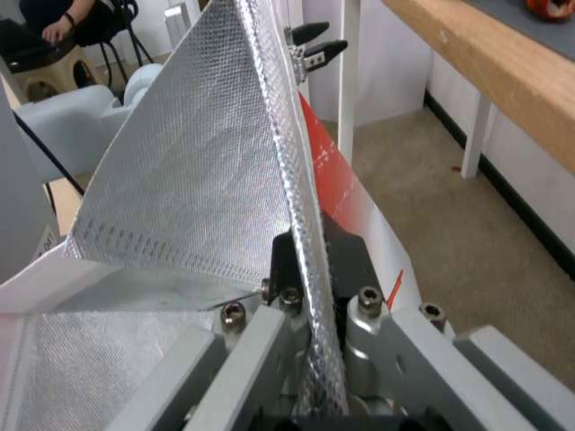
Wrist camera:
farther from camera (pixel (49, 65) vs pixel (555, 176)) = pixel (49, 65)
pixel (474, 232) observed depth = 104.9 cm
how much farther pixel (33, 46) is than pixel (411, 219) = 27.4 cm
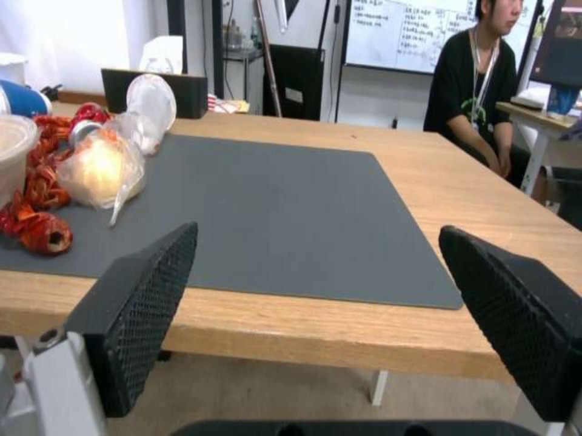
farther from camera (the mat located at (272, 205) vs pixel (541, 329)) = the mat located at (272, 205)
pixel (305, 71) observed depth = 264.7 cm
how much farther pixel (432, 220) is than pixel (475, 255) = 29.1 cm
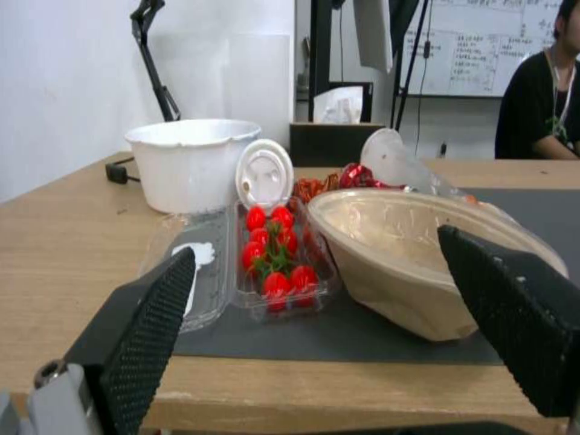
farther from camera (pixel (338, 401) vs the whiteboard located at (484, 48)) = the whiteboard located at (484, 48)
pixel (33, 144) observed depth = 81.3 cm
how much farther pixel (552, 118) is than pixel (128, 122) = 77.5 cm
